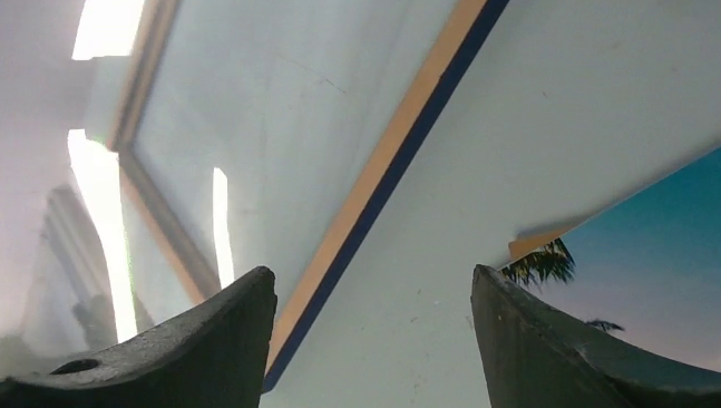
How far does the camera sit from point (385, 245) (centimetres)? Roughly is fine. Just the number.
30

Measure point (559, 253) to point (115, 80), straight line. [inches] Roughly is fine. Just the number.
21

